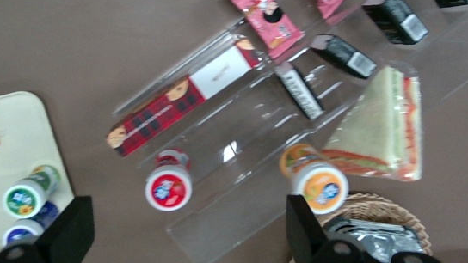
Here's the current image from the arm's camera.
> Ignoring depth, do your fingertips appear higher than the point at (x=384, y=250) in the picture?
Yes.
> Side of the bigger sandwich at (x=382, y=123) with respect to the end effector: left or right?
Right.
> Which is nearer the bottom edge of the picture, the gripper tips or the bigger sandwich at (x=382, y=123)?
The gripper tips.
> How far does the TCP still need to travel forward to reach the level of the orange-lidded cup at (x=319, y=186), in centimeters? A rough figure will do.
Around 19 cm.
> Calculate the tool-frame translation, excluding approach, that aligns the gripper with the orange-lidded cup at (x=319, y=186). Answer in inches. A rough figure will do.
Right 5 in, then down 3 in.
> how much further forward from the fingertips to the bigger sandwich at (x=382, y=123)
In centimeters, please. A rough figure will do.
Around 21 cm.
